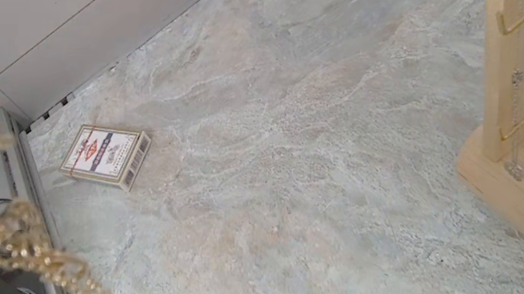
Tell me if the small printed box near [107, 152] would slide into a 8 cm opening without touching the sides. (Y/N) Y
